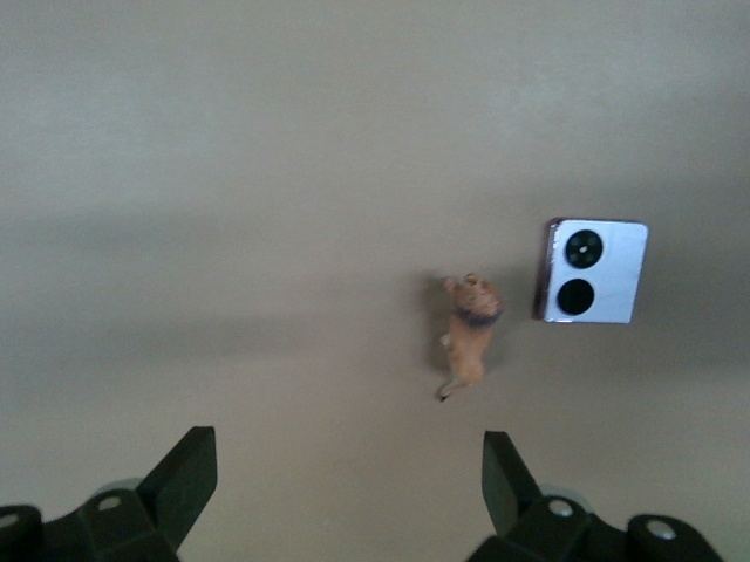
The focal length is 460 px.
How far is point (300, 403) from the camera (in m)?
0.41
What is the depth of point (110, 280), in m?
0.37
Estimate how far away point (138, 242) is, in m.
0.36
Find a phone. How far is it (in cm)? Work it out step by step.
Position in the image: (592, 258)
Edges: (584, 322), (598, 220)
Size in pixels = sqrt((598 - 584)^2 + (322 - 220)^2) = 103 px
Physical size ≈ 8.4 cm
Distance = focal length * physical size / size in pixels = 460 * 8.4 / 103 = 37.5 cm
